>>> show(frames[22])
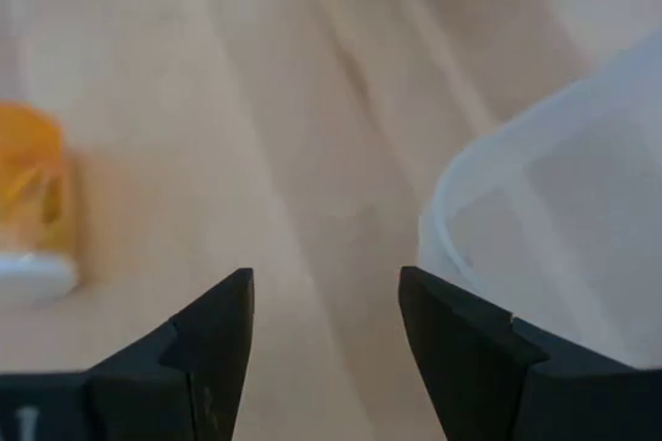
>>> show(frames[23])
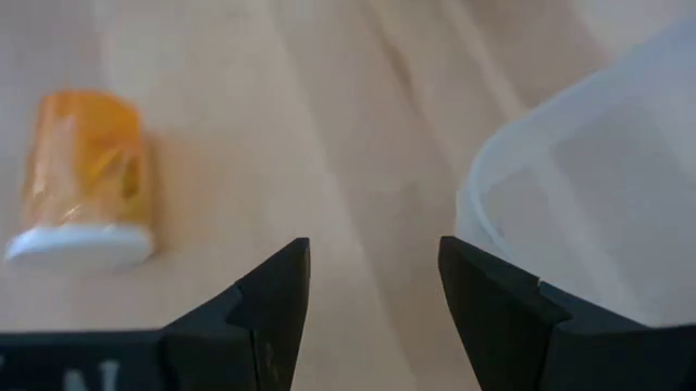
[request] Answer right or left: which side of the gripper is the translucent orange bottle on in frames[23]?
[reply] left
